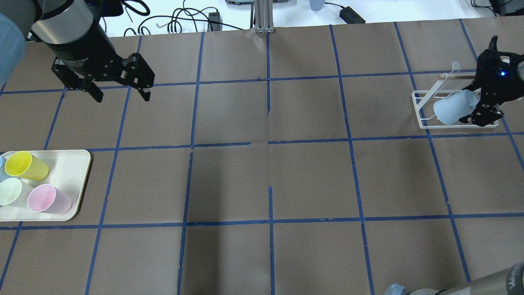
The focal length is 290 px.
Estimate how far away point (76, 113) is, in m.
0.976
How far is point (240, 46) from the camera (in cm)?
105.0
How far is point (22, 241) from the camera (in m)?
0.800
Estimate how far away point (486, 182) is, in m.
0.801
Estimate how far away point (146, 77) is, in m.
0.483
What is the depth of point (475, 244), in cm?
73.5
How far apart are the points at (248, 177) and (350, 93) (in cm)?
43.4
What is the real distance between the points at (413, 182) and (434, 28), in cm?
60.8
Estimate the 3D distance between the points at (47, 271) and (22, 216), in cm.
18.5
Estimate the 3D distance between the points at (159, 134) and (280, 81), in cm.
43.9
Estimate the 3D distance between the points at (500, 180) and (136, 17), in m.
1.454
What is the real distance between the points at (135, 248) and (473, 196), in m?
0.935
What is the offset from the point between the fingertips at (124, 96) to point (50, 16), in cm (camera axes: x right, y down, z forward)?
1.3, -6.0, -20.8
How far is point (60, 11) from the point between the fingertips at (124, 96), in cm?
21.7
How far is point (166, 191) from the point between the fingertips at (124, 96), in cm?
36.6
